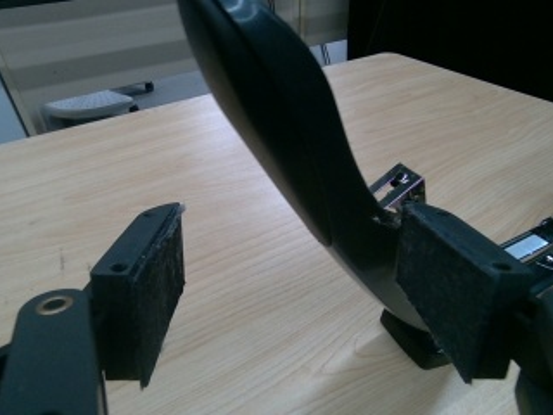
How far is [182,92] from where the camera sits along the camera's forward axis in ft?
6.850

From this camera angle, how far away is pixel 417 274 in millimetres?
94

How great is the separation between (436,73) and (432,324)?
0.666 metres

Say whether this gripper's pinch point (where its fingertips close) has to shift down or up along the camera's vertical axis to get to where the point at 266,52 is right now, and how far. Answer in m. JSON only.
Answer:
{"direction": "up", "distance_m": 0.041}

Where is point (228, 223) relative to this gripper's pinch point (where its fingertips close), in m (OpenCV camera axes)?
(-0.047, 0.008, 0.236)

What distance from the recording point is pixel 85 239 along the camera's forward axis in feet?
1.093

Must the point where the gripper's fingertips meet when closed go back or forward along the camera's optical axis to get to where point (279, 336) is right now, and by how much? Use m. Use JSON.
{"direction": "forward", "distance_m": 0.143}

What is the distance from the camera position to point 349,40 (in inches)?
59.58

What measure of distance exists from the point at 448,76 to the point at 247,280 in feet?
1.766

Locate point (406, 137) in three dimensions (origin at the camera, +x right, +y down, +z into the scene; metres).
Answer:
(0.161, -0.087, 0.478)

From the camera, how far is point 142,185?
400mm

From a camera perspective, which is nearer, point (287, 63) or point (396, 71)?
point (287, 63)

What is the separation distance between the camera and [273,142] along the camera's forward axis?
9.5cm

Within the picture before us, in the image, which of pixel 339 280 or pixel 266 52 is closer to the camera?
pixel 266 52

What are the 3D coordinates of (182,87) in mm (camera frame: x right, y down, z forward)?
(-551, -699, 2147)

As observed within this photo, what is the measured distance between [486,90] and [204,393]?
0.594 m

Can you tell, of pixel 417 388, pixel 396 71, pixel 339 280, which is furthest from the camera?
pixel 396 71

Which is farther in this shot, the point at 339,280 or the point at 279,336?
the point at 339,280

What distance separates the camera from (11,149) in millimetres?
466

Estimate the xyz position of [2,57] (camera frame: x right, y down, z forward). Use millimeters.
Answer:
(-895, -489, 1160)

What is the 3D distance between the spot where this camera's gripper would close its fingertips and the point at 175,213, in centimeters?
3.4

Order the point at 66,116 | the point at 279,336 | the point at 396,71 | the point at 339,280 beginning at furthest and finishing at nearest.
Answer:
the point at 66,116 → the point at 396,71 → the point at 339,280 → the point at 279,336

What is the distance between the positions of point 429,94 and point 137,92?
1.881 metres

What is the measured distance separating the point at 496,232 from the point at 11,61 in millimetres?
1454

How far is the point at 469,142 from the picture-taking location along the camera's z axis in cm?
46.5

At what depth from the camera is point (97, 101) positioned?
71.38 inches

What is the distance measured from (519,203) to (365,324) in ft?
0.712
